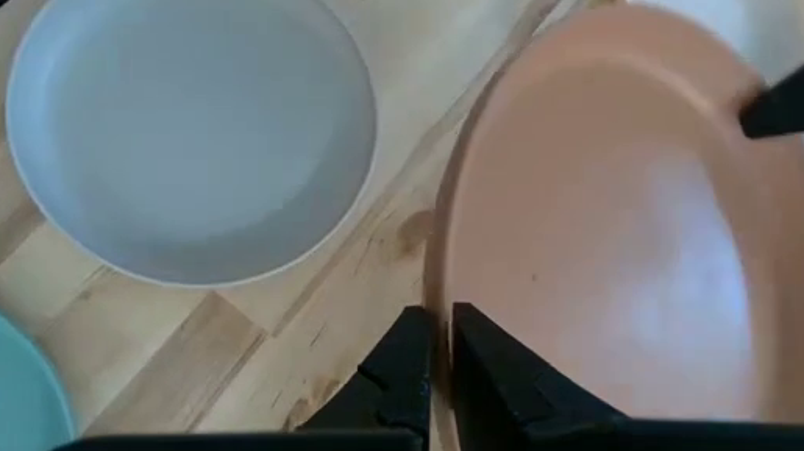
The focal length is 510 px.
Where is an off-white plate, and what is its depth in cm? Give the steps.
Location: (192, 105)
Edges: (7, 122), (373, 122)
Size in pixels = 373 - 7 = 366 px
Real size ≈ 18.8 cm
Distance = focal length × real size / size in pixels = 510 × 18.8 / 366 = 26.2 cm
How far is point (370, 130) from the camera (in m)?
0.304
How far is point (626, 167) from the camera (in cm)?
16.2
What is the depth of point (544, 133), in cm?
14.4
